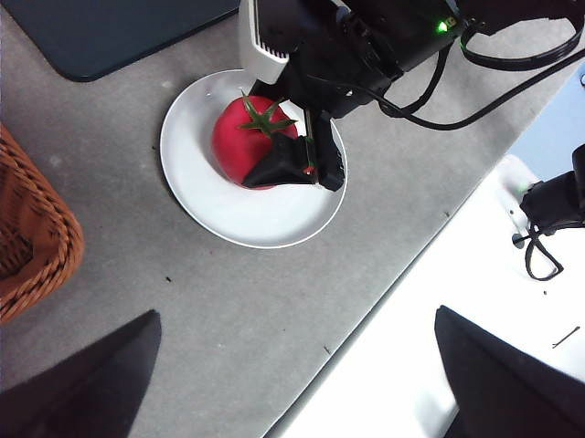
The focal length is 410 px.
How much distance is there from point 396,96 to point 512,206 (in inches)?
8.05

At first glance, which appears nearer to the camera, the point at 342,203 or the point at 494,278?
the point at 342,203

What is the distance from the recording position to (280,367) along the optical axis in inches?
14.60

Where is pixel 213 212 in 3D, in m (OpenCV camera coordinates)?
(-0.080, -0.007, 0.384)

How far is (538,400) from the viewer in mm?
76

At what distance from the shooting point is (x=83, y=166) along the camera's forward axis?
1.174 ft

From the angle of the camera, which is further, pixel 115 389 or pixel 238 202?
pixel 238 202

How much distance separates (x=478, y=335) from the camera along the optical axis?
0.100m

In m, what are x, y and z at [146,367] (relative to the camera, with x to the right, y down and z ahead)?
(-0.041, 0.040, 0.112)

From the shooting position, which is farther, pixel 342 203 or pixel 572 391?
pixel 342 203

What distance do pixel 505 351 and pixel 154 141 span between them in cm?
36.0

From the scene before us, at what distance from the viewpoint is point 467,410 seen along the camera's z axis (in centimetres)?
10.3

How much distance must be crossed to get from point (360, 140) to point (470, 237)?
6.85 inches

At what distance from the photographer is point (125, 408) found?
102 millimetres

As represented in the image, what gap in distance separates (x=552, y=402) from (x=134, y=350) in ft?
0.300

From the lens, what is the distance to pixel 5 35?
36.4 centimetres

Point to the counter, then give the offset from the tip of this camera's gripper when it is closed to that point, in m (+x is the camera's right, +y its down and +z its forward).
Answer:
(183, 302), offset (-0.101, 0.042, 0.233)

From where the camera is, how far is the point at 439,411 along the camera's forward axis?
413mm
